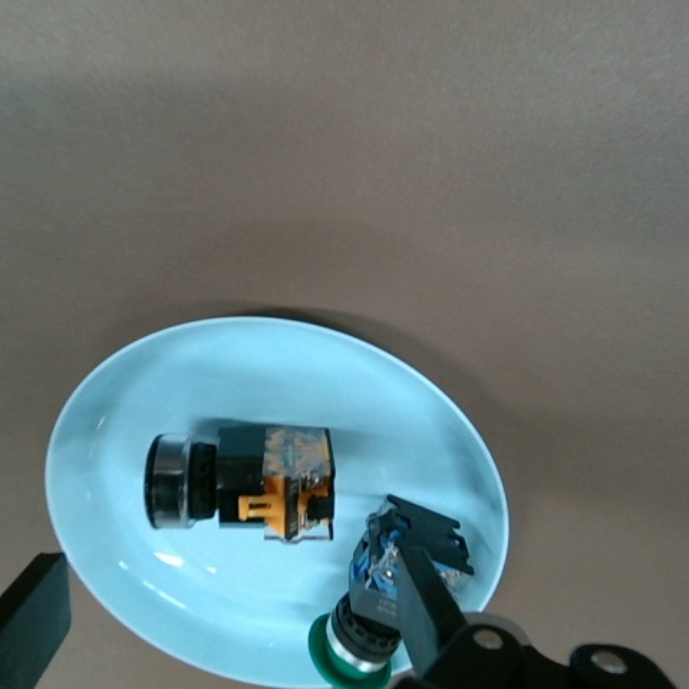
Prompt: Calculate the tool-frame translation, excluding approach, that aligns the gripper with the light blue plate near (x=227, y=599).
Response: 1.1cm left, 6.5cm down

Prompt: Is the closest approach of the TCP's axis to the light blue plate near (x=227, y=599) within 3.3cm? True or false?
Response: false

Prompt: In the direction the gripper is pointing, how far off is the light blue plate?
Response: approximately 9.4cm

